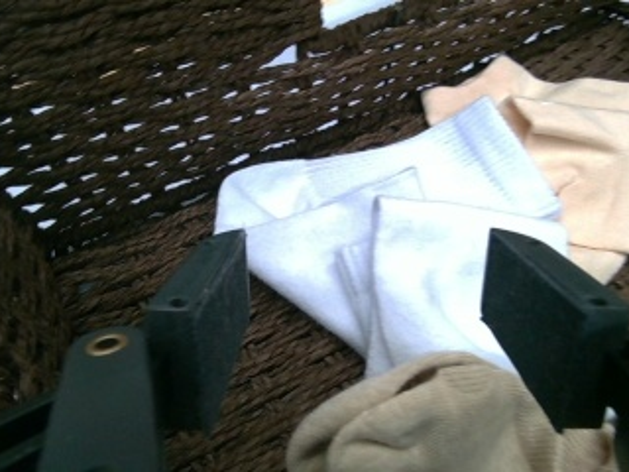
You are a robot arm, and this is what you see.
Q1. From the white socks seen at [378, 244], how far is the peach sock seen at [616, 160]?
A1. Approximately 13.0 cm.

Q2. From the point at [122, 122], how far is the tan sock seen at [437, 417]?
A2. Approximately 15.3 cm.

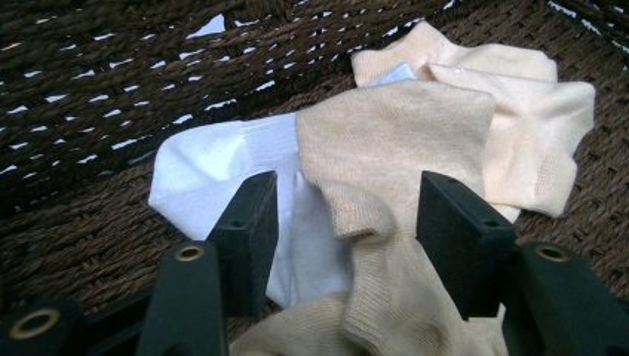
Q3. From the beige sock seen at [384, 149], how far is the point at [422, 43]?
A3. Approximately 10.8 cm.

Q4. From the white sock seen at [214, 159], how far is the point at [104, 73]?
A4. Approximately 5.7 cm.

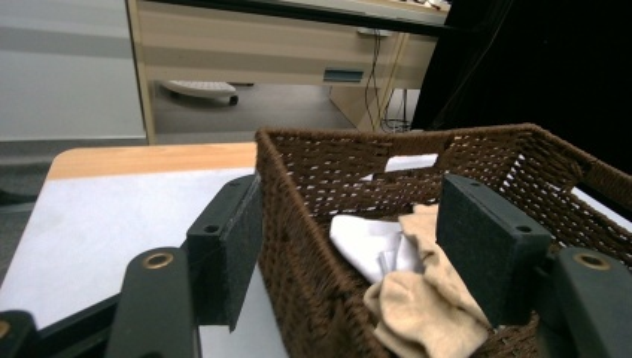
Q5. From the point at [404, 61], how far is the point at [155, 209]?
A5. Approximately 163.8 cm.

Q6. From the tan cloth seen at [418, 313], how far is the white cloth seen at [368, 246]?
A6. Approximately 9.6 cm.

